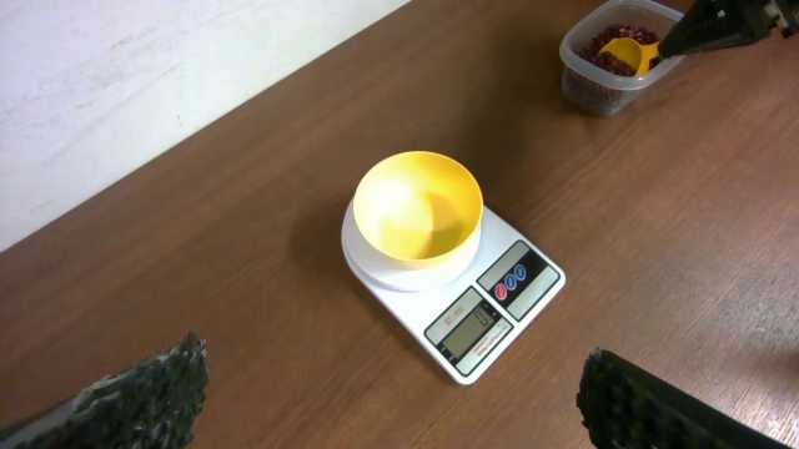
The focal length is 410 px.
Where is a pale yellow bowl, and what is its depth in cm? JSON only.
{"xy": [417, 203], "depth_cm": 42.5}
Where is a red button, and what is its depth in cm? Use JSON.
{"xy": [501, 291], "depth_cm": 39.5}
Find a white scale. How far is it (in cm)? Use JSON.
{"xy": [467, 303], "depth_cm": 38.9}
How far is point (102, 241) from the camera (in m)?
0.480
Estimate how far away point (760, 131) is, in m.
0.497
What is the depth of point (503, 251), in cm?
41.3
